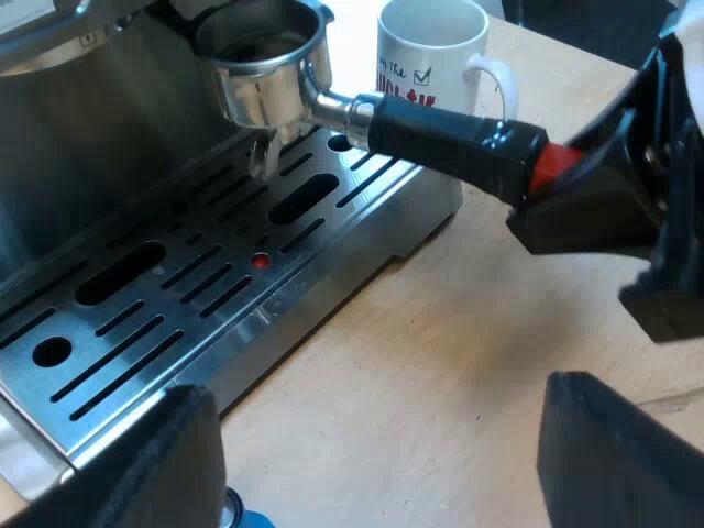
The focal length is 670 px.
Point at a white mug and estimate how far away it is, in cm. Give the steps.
Position in the image: (431, 59)
Endpoints: (378, 57), (497, 60)
Size in pixels = sqrt((497 - 378)^2 + (60 - 57)^2) = 119 px
Real size: about 8.6 cm
Depth = focal length * real size / size in pixels = 670 * 8.6 / 119 = 48.4 cm
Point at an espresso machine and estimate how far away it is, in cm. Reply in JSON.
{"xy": [174, 253], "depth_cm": 38.3}
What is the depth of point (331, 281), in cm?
38.6
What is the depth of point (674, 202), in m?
0.193
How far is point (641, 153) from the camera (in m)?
0.218
